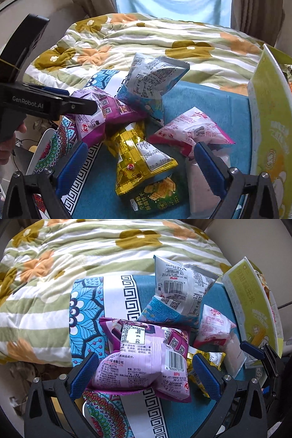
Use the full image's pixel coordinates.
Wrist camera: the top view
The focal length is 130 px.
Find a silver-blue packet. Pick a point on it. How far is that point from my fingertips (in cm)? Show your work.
Where the fingertips would meet: pixel (141, 142), depth ≈ 12.9 cm
Silver-blue packet: pixel (149, 83), depth ≈ 19.0 cm
Ahead = object depth − fingertip depth = 19.0 − 12.9 = 6.1 cm
Right of the fingertips ≈ 1.4 cm
Down from the fingertips ≈ -7.2 cm
Straight-line distance = √(ahead² + right² + down²) = √(6.1² + 1.4² + (-7.2)²) = 9.5 cm
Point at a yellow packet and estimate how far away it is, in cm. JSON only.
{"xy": [138, 158], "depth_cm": 15.0}
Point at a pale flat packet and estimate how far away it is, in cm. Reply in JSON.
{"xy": [200, 192], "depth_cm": 12.3}
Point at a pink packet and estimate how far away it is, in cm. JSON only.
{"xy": [190, 129], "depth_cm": 15.3}
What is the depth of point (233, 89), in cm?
43.1
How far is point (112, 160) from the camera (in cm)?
20.1
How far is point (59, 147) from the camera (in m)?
0.228
